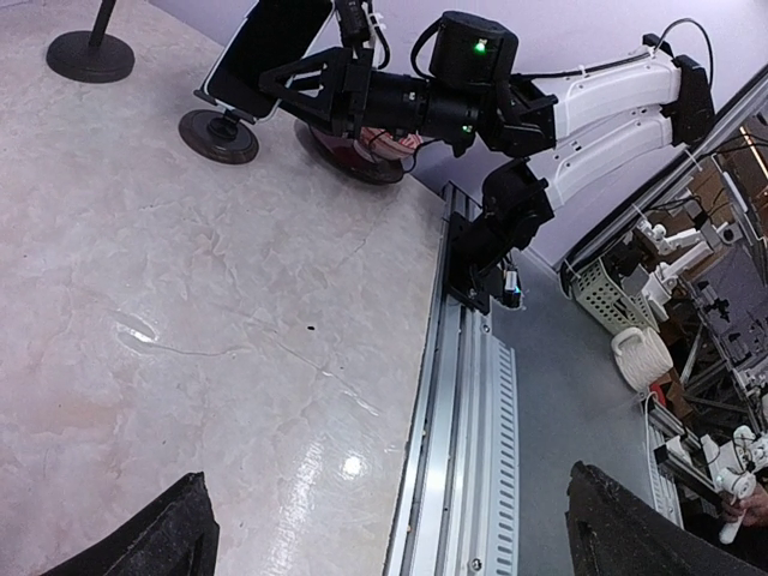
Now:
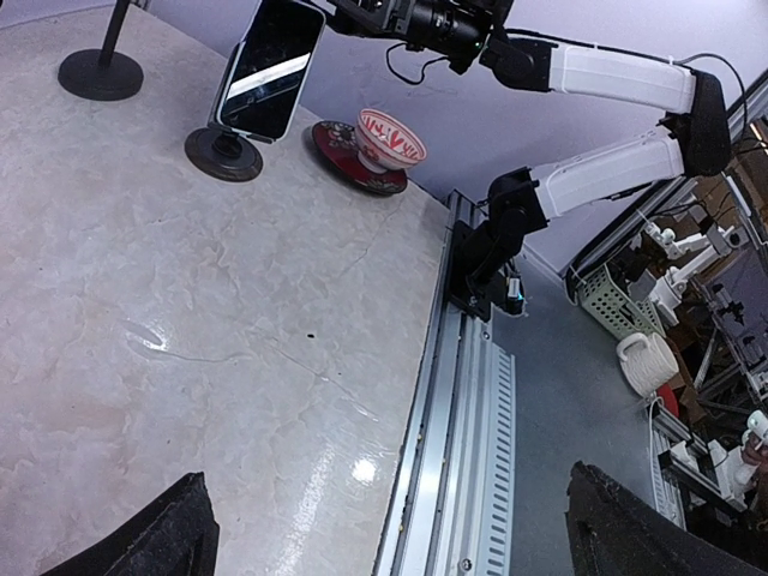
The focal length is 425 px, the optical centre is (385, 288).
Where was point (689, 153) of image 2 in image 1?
moved
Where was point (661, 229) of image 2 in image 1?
[652, 225]
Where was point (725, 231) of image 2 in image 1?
[718, 226]
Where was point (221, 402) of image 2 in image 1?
[219, 399]
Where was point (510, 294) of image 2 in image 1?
[507, 287]
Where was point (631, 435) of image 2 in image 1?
[628, 429]
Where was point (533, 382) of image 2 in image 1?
[533, 376]
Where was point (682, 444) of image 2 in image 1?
[676, 439]
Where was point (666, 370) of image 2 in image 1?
[661, 364]
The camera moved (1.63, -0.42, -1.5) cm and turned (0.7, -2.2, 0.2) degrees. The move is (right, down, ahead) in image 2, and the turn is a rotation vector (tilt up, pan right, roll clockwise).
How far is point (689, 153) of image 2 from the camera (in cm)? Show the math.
Match in image 1: it moved, so can't triangulate
Depth ≈ 38.0 cm
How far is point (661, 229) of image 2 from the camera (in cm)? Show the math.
Match in image 1: (652, 225)
Lens distortion: too large to triangulate
Depth ≈ 107.1 cm
